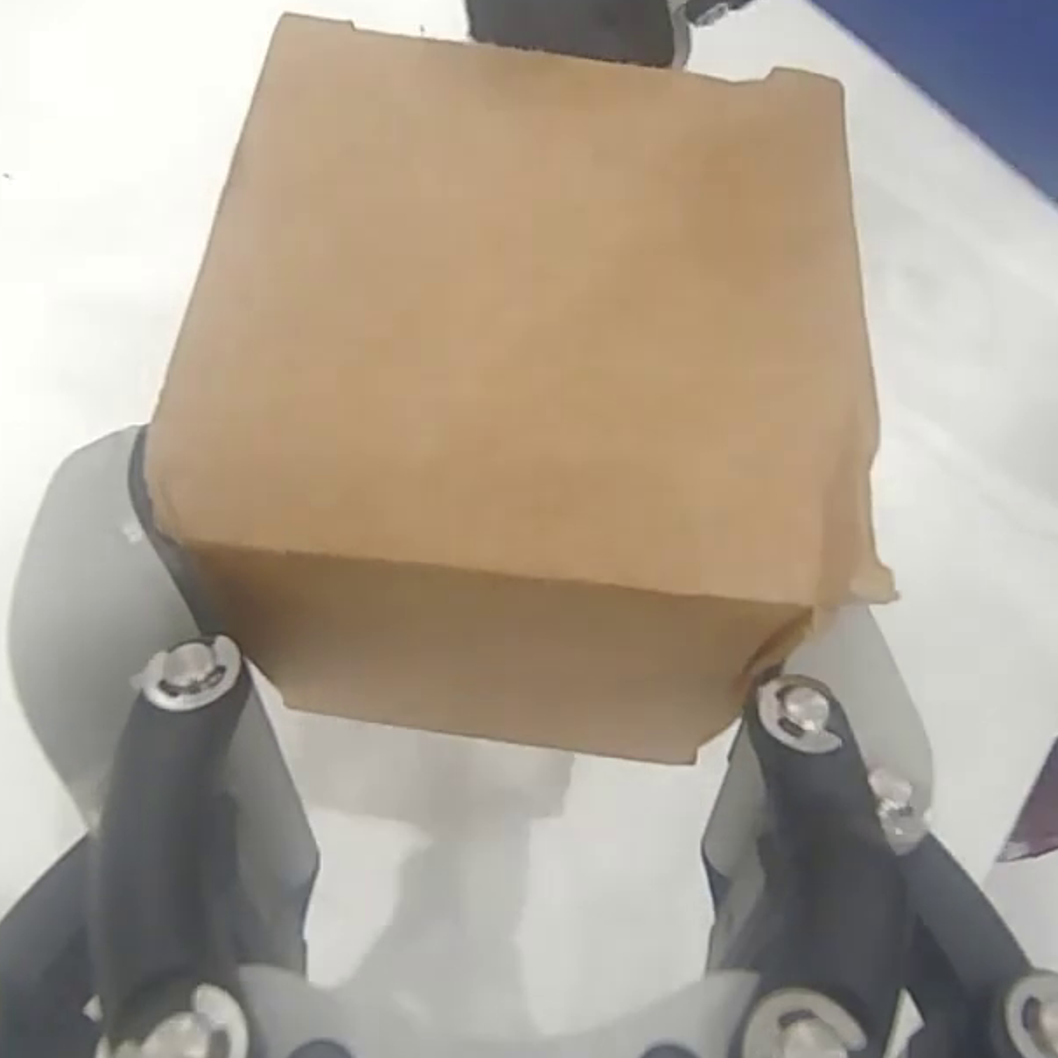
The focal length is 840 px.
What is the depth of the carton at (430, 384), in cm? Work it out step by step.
Real size ~ 7.5 cm
Opposite edges: (171, 356), (877, 434)
Size in pixels = sqrt((877 - 171)**2 + (434 - 356)**2) = 710 px
Distance from the camera = focal length * real size / size in pixels = 840 * 7.5 / 710 = 8.9 cm
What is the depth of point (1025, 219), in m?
0.391
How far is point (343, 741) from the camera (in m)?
0.193
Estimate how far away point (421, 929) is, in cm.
17.9
